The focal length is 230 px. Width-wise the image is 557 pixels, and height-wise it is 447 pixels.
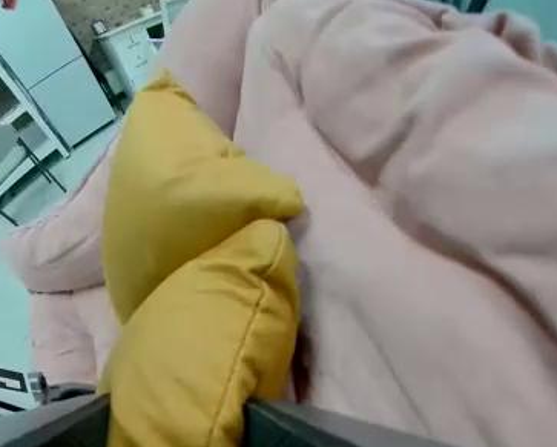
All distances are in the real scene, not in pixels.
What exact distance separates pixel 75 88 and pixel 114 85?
599 millimetres

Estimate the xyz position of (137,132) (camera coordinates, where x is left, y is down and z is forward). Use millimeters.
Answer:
(97, -74, 153)

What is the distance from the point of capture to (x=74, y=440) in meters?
0.028

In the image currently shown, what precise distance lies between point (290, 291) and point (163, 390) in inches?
2.64

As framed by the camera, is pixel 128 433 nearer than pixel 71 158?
Yes

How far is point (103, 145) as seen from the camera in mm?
1573

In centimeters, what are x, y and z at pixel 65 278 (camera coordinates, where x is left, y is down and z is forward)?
(42.5, 9.2, 32.8)

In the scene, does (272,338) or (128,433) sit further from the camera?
(272,338)

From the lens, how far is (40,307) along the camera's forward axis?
0.307m

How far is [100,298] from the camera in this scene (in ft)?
1.213

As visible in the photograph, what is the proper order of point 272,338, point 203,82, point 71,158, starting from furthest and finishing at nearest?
point 71,158 → point 203,82 → point 272,338

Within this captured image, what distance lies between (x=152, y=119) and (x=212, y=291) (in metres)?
0.145

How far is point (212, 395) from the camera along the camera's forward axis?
0.061 m

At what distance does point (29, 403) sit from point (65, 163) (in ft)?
7.084

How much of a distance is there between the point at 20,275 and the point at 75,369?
0.831ft

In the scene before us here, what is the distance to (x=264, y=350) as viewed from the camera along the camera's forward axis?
0.082 metres

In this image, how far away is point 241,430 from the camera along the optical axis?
0.062 m

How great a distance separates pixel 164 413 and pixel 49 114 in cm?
230.7

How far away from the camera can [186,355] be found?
67 mm

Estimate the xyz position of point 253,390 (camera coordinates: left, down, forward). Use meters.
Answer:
(0.005, 0.061, 0.073)

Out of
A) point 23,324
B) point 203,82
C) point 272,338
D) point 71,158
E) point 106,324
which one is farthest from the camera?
point 71,158

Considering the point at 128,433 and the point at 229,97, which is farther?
the point at 229,97

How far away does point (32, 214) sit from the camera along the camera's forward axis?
110.9 cm
